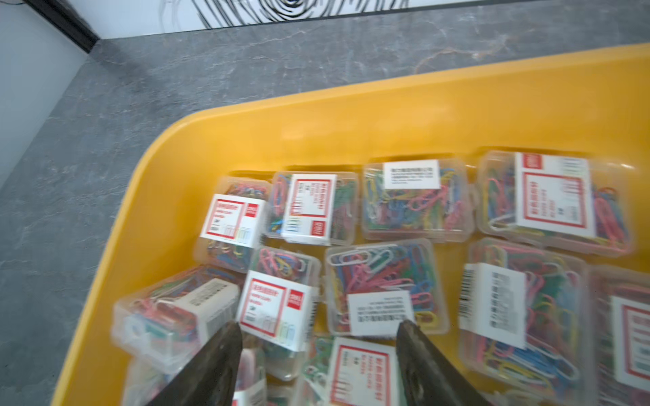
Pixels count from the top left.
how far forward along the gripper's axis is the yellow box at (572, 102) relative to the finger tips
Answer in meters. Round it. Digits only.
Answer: 0.07
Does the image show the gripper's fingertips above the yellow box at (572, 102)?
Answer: no
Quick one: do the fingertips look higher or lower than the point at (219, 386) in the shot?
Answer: higher
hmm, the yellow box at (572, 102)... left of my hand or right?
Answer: right
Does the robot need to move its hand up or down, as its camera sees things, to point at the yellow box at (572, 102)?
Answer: up
